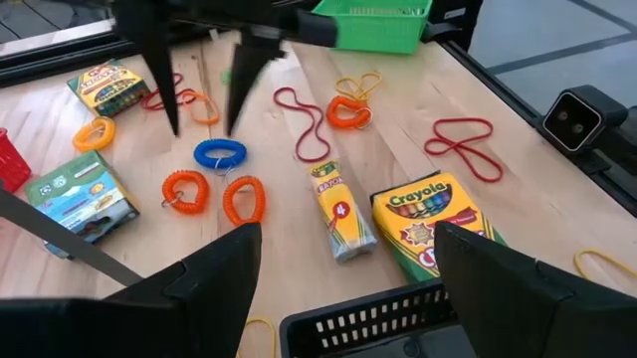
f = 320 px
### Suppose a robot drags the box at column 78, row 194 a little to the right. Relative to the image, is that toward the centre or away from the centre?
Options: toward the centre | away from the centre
toward the centre

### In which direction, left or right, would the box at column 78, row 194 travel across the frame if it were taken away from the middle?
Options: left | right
left

